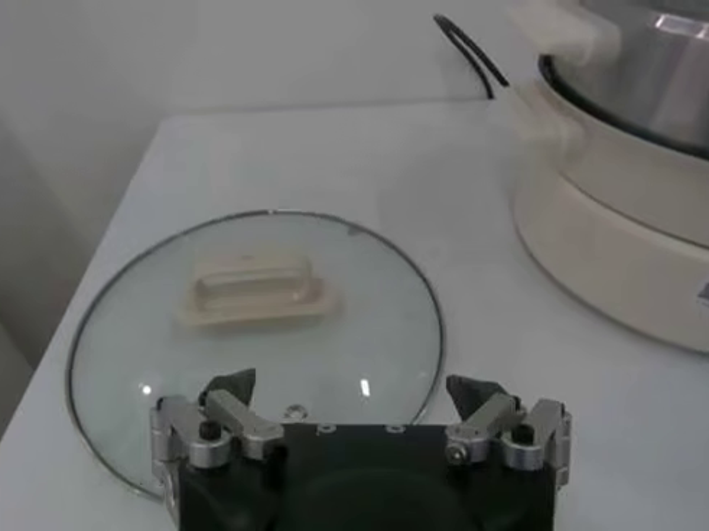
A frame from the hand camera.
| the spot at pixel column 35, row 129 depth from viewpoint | 62 cm |
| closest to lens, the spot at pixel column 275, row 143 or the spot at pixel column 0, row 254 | the spot at pixel column 275, row 143 |
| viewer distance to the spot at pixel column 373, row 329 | 37 cm |
